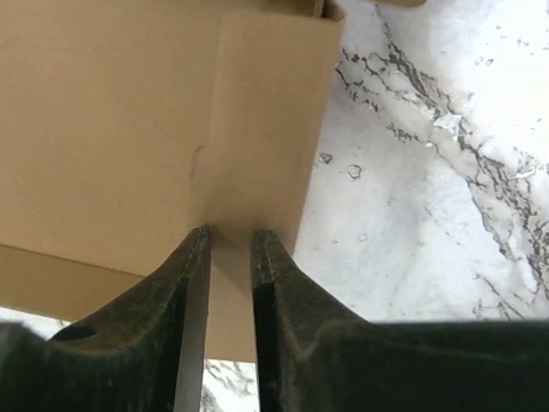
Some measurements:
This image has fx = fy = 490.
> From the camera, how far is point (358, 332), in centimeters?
about 3.5 centimeters
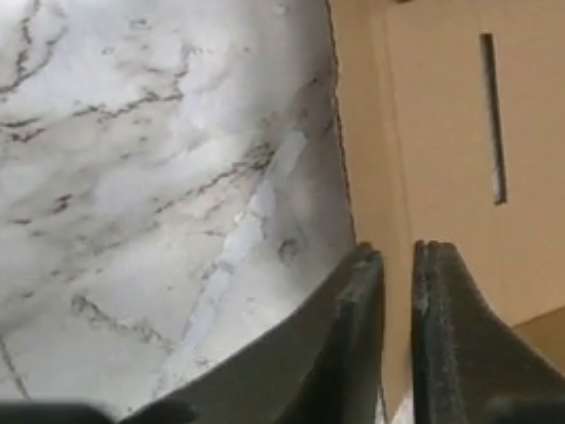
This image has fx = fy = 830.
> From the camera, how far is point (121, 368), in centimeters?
about 19.3 centimeters
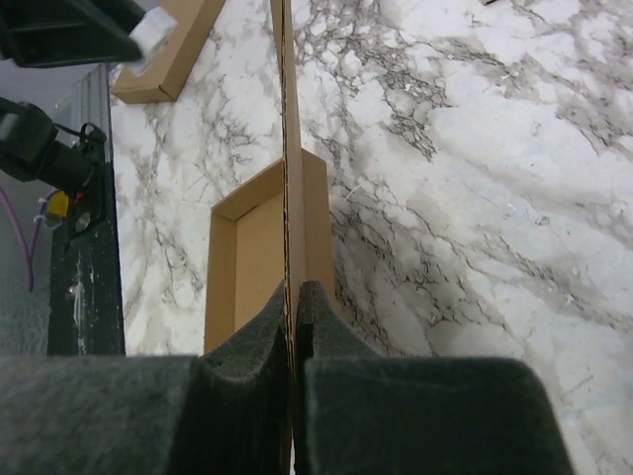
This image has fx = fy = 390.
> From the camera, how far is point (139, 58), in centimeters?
about 26.5 centimeters
